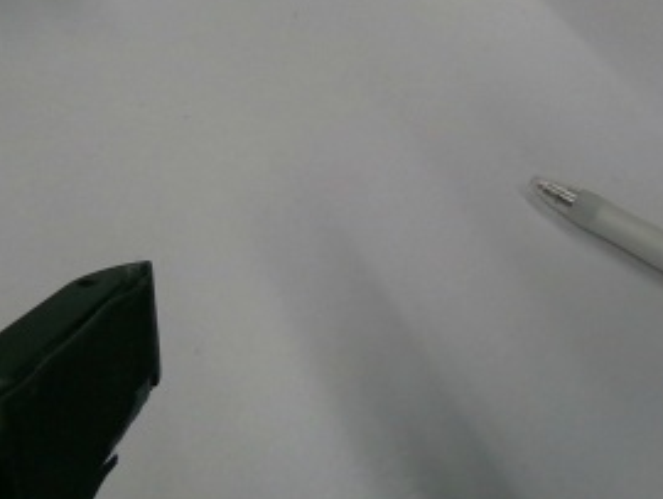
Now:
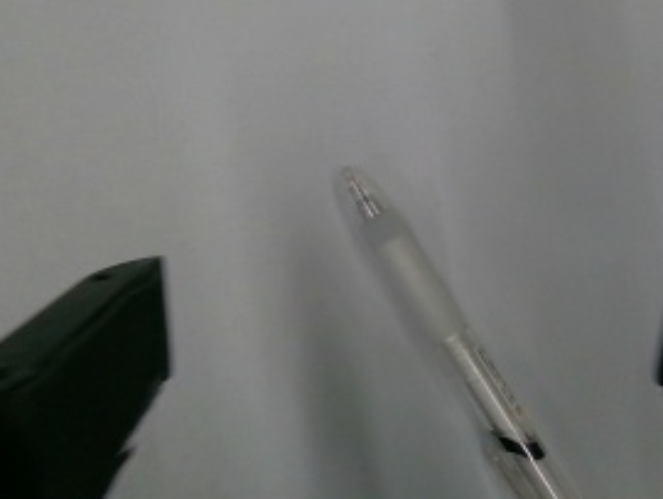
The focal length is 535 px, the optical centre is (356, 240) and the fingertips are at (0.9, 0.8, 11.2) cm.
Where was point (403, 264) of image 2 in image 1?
[617, 223]
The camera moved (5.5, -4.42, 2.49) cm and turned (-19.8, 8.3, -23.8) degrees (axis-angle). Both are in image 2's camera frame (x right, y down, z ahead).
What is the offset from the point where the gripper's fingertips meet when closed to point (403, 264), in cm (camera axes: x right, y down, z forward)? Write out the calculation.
Match in image 1: (617, 223)
Lens distortion: small
Without the rotation = (617, 223) rotated by (19.8, -8.3, 23.8) degrees = (559, 133)
Shift in x = 559 - 403 = 156 px
Pixels from centre = 559 - 356 = 203 px
Depth = (focal length * move right - pixels from centre * move ahead) / shift = (535 * 5.5 - 203 * 2.49) / 156 = (2942.5 - 505.47) / 156 = 2437.03 / 156 = 15.6 cm
Right of the camera = (x - centre x) * depth / focal length = (403 - 356) * 15.6 / 535 = 1.4 cm
Down from the camera = (y - centre y) * depth / focal length = (264 - 240) * 15.6 / 535 = 0.7 cm
From the fingertips = (right, down, depth) - fingertips = (1.4, 0.7, 15.6) - (0.9, 0.8, 11.2) = (0.5, -0.1, 4.4) cm
Would closing now pinch that exact spot? no
